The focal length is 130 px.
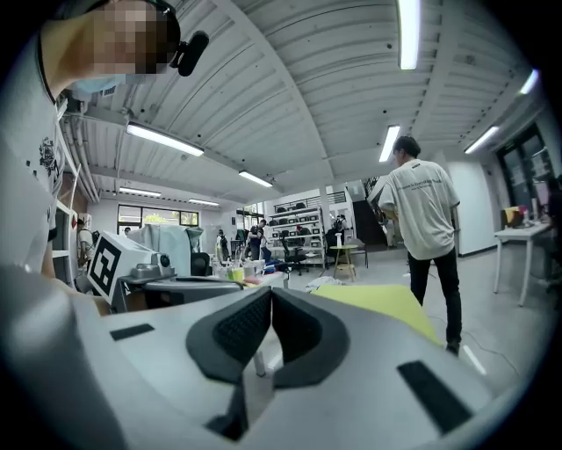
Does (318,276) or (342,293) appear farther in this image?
(318,276)

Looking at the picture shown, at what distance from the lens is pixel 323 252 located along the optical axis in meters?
3.607

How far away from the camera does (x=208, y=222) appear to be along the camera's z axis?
16.428ft

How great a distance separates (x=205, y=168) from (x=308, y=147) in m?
2.393

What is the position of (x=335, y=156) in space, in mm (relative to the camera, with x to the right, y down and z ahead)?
(1308, -1452, 2490)

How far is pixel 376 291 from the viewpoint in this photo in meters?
0.654

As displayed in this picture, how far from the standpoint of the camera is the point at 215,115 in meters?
1.475

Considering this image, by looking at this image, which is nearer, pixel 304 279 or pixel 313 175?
pixel 304 279

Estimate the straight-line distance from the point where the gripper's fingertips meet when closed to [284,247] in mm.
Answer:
3488

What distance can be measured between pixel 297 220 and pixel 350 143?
8.570 ft

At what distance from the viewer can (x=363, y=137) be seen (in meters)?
2.055

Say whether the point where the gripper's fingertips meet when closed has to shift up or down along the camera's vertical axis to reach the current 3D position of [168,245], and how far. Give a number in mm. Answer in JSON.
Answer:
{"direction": "down", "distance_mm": 50}

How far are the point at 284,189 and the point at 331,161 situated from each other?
81.18 inches

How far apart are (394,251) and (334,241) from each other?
1859mm

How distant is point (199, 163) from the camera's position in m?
2.557

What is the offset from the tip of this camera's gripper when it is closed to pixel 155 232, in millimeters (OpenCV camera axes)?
(-576, -16, 423)

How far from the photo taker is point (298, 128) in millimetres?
1933

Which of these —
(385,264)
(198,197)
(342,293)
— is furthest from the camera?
(198,197)

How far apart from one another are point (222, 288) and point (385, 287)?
1.000m

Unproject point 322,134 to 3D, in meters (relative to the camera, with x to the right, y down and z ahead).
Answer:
(0.908, -1.665, 2.088)

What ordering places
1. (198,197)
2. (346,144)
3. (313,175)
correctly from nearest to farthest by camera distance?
(346,144)
(313,175)
(198,197)

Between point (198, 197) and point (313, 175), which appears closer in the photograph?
point (313, 175)

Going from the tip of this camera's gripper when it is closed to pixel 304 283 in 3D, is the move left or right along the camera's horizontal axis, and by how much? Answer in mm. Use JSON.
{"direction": "right", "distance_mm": 655}

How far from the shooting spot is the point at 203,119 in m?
1.483

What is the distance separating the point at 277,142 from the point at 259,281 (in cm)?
241.9

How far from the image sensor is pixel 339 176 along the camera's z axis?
3.833 meters

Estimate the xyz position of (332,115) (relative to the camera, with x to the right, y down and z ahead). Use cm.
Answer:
(92.1, -171.5, 162.5)
